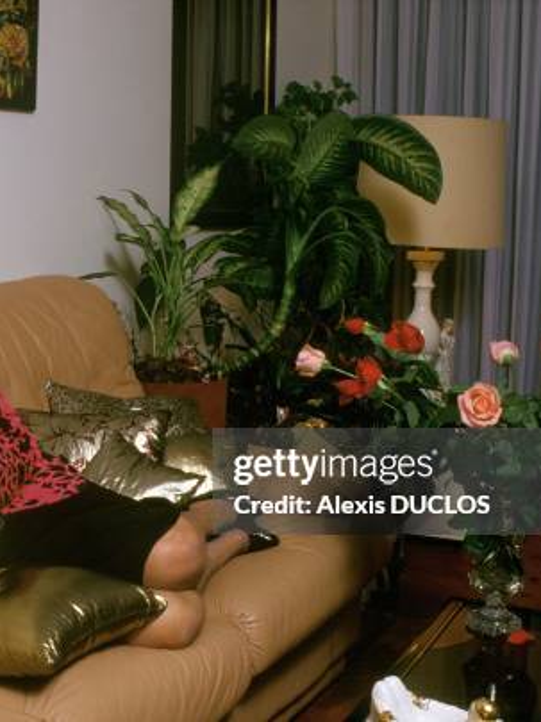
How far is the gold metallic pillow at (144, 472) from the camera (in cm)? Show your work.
Opposite edges: (96, 451), (189, 499)
True size ≈ 23.3 cm
Size in the image = √((189 − 96)² + (499 − 451)²) = 105 px
Focal length ≈ 1130 px
Depth = focal length × true size ÷ size in the image = 1130 × 23.3 ÷ 105 = 250.8 cm
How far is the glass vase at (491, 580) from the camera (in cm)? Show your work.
Opposite edges: (493, 534), (497, 638)
True size ≈ 19.2 cm
Size in the image = √((497 − 493)² + (638 − 534)²) = 104 px
Depth = focal length × true size ÷ size in the image = 1130 × 19.2 ÷ 104 = 208.6 cm
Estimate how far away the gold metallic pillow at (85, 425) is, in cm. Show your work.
Opposite edges: (22, 418), (170, 418)
True size ≈ 33.3 cm
Size in the image = 170 − 22 = 148 px
Depth = focal length × true size ÷ size in the image = 1130 × 33.3 ÷ 148 = 254.2 cm
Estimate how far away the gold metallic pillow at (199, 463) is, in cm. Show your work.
Opposite edges: (185, 433), (199, 496)
True size ≈ 15.2 cm
Size in the image = √((199 − 185)² + (496 − 433)²) = 65 px
Depth = focal length × true size ÷ size in the image = 1130 × 15.2 ÷ 65 = 264.2 cm
